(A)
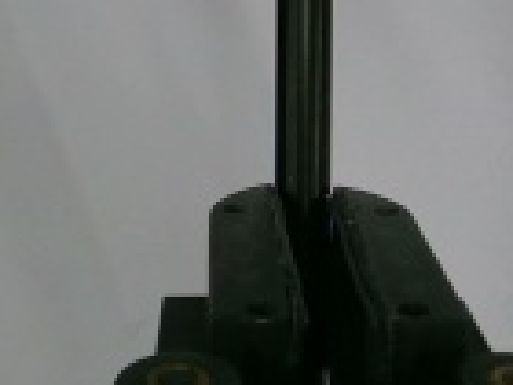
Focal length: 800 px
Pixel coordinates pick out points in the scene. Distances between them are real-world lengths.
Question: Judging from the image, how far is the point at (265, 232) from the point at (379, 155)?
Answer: Around 132 mm.

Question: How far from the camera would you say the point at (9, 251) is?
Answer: 226 mm from the camera.

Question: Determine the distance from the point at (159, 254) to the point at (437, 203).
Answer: It comes to 76 mm.

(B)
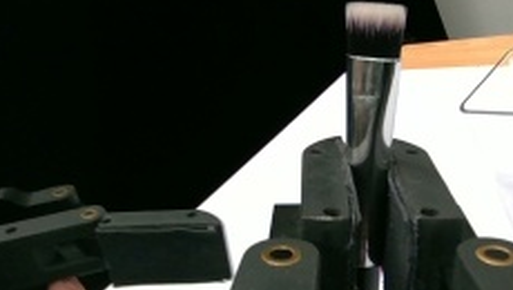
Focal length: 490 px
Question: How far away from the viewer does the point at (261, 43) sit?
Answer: The point at (261, 43) sits about 1498 mm away.

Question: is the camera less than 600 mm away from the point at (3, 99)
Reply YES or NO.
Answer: NO

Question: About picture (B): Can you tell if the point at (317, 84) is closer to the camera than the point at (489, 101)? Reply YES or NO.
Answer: NO

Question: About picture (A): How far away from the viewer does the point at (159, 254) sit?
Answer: It's roughly 220 mm from the lens.

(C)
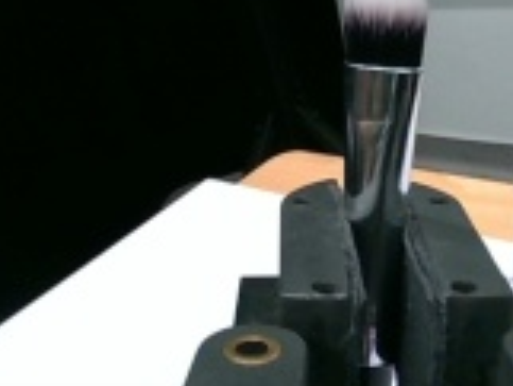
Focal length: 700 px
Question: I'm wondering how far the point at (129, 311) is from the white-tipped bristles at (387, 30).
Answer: Just about 437 mm.

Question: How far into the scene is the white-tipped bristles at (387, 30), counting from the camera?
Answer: I'd estimate 82 mm.

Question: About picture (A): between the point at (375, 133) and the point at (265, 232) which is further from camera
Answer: That's the point at (375, 133).

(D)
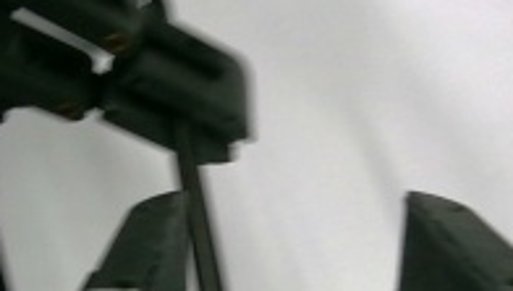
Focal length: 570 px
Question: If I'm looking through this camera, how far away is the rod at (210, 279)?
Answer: I'd estimate 127 mm.

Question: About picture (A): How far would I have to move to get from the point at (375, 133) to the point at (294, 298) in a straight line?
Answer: Just about 142 mm.

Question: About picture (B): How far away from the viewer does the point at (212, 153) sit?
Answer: Close to 1444 mm.

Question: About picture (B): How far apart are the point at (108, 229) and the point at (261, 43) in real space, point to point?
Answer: Roughly 1383 mm.

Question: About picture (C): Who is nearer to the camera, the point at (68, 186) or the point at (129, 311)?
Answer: The point at (129, 311) is nearer.

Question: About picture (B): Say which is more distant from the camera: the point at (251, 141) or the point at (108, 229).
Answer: The point at (251, 141) is more distant.

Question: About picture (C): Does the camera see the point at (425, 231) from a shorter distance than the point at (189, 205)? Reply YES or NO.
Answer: YES

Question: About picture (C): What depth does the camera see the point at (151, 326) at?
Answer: The point at (151, 326) sits about 469 mm away.

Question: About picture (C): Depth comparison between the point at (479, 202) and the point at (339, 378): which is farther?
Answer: The point at (479, 202) lies farther out.

